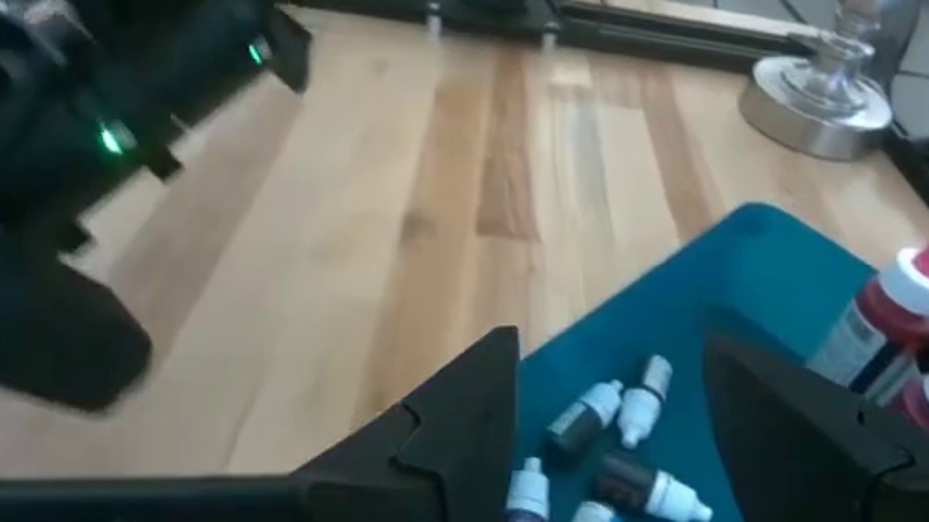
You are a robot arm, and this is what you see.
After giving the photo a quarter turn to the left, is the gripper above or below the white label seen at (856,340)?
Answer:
Below
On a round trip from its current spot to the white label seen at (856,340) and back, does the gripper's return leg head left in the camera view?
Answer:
Yes
